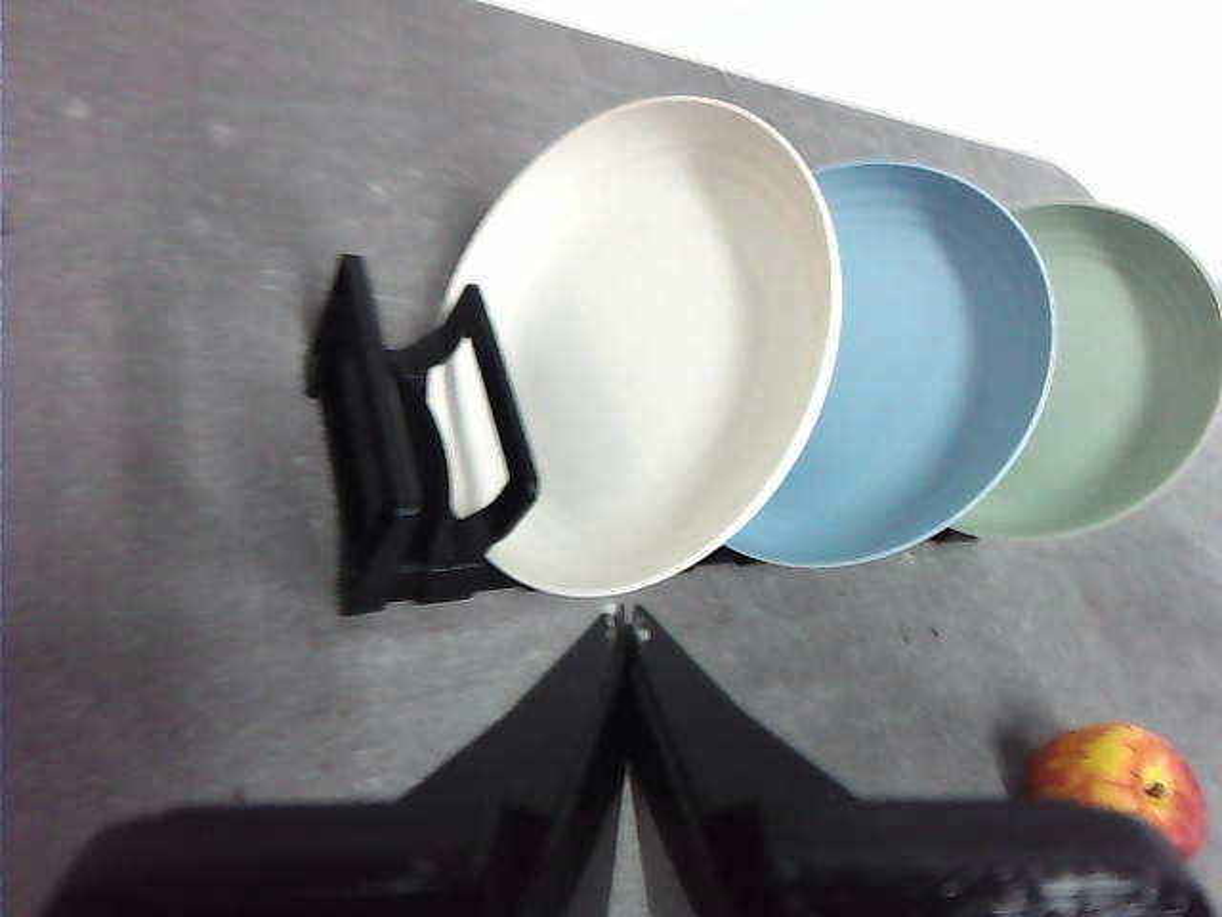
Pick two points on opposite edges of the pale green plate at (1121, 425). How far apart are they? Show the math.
Actual size ≈ 17.8 cm
Edges: (1073, 530), (1135, 216)
Size in pixels = √((1135 - 1073)² + (530 - 216)²) = 320 px
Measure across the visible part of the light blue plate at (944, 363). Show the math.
Actual size ≈ 17.9 cm
Edges: (866, 560), (956, 181)
Size in pixels = √((956 - 866)² + (560 - 181)²) = 390 px
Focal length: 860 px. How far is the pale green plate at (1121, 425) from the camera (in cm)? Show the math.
Depth = focal length × actual size / size in pixels = 860 × 17.8 / 320 = 47.8 cm
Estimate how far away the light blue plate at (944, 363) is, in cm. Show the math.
Depth = focal length × actual size / size in pixels = 860 × 17.9 / 390 = 39.5 cm
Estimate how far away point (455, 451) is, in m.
0.387
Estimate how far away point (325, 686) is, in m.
0.325
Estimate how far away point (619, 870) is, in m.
0.328
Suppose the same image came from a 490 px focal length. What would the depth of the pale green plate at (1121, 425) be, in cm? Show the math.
Depth = focal length × actual size / size in pixels = 490 × 17.8 / 320 = 27.3 cm
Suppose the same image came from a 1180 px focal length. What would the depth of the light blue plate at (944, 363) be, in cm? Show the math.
Depth = focal length × actual size / size in pixels = 1180 × 17.9 / 390 = 54.2 cm
